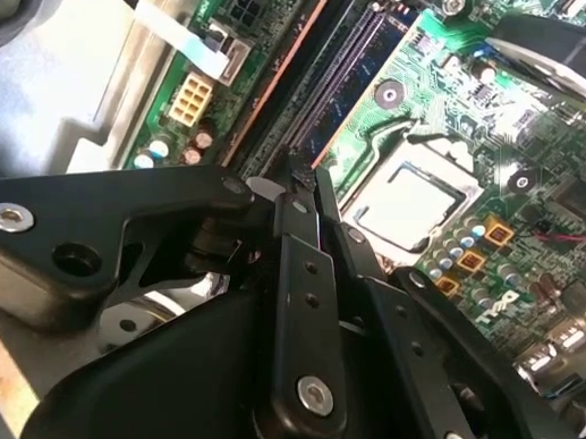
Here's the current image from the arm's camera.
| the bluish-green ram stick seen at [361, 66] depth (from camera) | 6.6in. |
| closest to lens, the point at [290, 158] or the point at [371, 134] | The point at [290, 158]. |
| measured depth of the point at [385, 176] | 7.6in. |
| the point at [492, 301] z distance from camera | 9.0in. |
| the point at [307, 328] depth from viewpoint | 3.0in. |
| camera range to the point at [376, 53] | 6.5in. |
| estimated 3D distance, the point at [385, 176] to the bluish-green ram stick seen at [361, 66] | 2.0in. |
